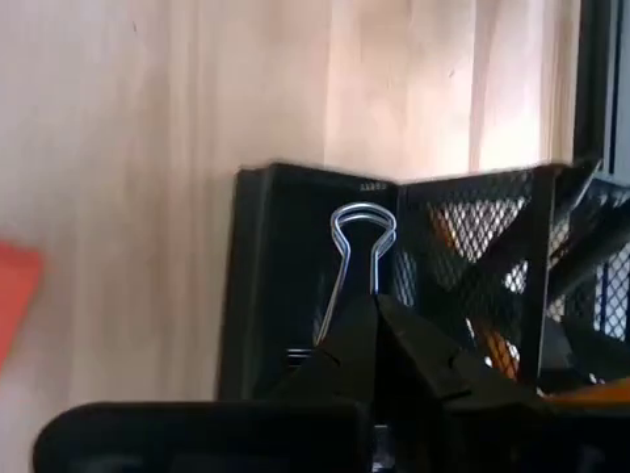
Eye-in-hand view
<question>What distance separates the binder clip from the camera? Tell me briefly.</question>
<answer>Looks like 189 mm.</answer>
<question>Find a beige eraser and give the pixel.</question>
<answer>I can't see the beige eraser here.</answer>
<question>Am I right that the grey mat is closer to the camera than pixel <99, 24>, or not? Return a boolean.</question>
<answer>There isn't a grey mat in this view.</answer>
